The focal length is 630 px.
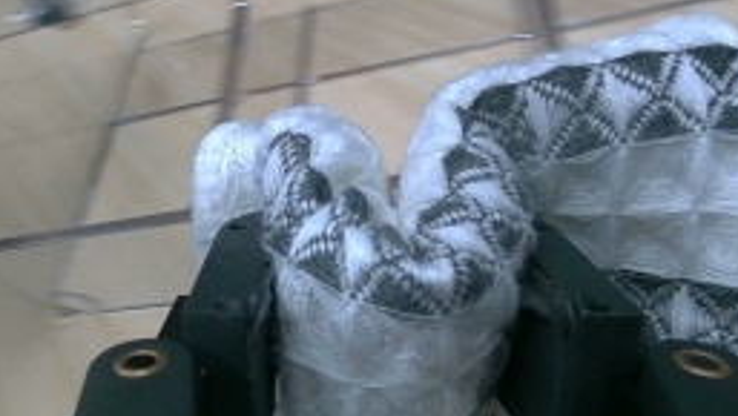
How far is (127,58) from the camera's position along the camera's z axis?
0.262 meters

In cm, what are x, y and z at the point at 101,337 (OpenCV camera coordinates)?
(-7.9, 3.8, 17.9)

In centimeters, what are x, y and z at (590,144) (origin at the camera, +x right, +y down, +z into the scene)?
(2.8, -0.8, 8.3)

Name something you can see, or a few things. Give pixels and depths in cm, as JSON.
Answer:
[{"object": "rolled cloth", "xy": [394, 302], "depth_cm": 6.5}]

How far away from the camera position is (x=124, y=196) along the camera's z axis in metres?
0.212

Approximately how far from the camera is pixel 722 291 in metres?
0.089

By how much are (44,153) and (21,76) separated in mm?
66

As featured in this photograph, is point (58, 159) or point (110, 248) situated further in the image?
point (58, 159)

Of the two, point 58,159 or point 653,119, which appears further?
point 58,159

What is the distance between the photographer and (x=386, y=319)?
0.066 m

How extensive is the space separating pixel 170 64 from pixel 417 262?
0.700 ft

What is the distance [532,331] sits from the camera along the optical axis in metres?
0.075

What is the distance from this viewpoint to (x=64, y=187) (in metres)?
0.224

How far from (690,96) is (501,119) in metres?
0.024

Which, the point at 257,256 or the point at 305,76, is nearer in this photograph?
the point at 257,256

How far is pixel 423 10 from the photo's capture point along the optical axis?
0.743 feet

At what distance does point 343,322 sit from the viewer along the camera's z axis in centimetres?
6.6

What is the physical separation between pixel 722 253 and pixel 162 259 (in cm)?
15.3
